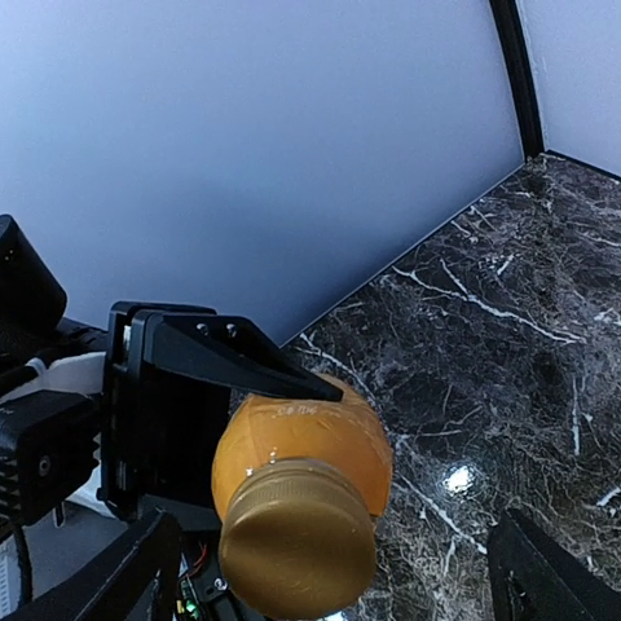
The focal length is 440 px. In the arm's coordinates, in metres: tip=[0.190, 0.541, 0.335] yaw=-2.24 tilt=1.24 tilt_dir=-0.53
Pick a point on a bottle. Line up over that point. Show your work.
Bottle: at (302, 471)
Going straight down, the gripper lands at: (337, 537)
Error right in the picture ≈ -0.010 m
Error up in the picture ≈ 0.018 m
Picture right, in the arm's axes = (cos(yaw), sin(yaw)) = (cos(-2.24), sin(-2.24)) = (-0.620, -0.784)
Picture up, in the arm's axes = (-sin(yaw), cos(yaw)) = (0.784, -0.620)
Move = error right × picture right + error up × picture up = -0.010 × (-0.620, -0.784) + 0.018 × (0.784, -0.620) = (0.020, -0.003) m
New position = tip + move = (0.190, 0.541) + (0.020, -0.003) = (0.210, 0.538) m
Distance to move = √(0.020² + (-0.003)²) = 0.02022 m
Already lined up (within 0.02 m)? 0.02022 ≥ 0.02, so no
